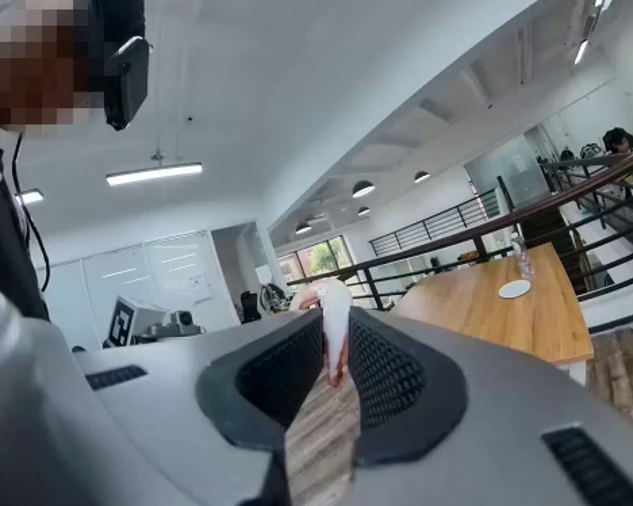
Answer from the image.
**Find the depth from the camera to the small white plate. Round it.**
around 2 feet

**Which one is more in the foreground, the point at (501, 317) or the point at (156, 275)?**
the point at (501, 317)

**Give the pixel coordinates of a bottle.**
(522, 263)

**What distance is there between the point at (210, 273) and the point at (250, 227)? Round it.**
around 3 feet

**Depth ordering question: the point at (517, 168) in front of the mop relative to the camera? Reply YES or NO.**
I can't spot any mop.

